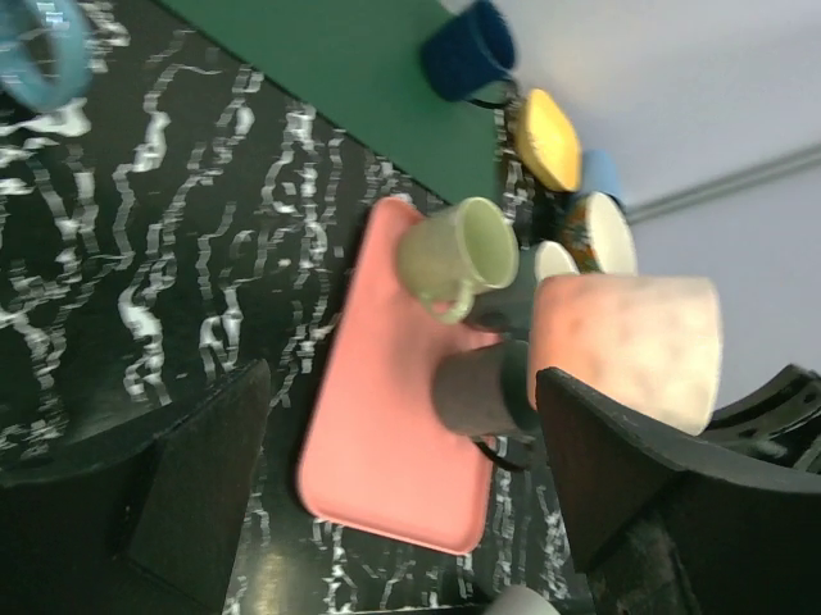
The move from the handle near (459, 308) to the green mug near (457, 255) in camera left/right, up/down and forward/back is 1 mm to the left, 47 mm up and 18 mm forward.
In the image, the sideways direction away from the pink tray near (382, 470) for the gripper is right.
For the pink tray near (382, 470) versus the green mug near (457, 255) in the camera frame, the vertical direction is down.
